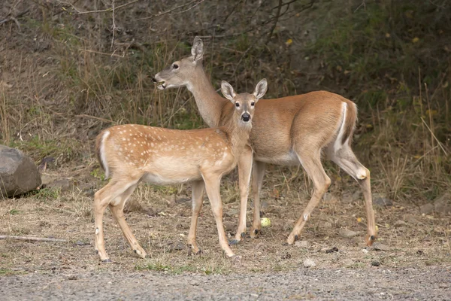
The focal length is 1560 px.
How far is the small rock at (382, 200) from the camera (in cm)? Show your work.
Edge pixels: (372, 202), (392, 202)
Real size ≈ 25.5 cm
Size in pixels = 392 - 372 = 20 px
Depth = focal length × real size / size in pixels = 1560 × 25.5 / 20 = 1989.0 cm
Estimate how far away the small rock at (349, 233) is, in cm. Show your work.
Edge pixels: (338, 230), (358, 234)
Real size ≈ 22.9 cm
Size in pixels = √((358 - 338)² + (234 - 230)²) = 20 px
Depth = focal length × real size / size in pixels = 1560 × 22.9 / 20 = 1786.2 cm
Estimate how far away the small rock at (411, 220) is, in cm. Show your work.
Edge pixels: (402, 216), (421, 222)
Real size ≈ 24.3 cm
Size in pixels = √((421 - 402)² + (222 - 216)²) = 20 px
Depth = focal length × real size / size in pixels = 1560 × 24.3 / 20 = 1895.4 cm
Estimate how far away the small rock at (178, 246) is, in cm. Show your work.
Edge pixels: (169, 246), (185, 246)
Real size ≈ 15.4 cm
Size in pixels = 185 - 169 = 16 px
Depth = focal length × real size / size in pixels = 1560 × 15.4 / 16 = 1501.5 cm
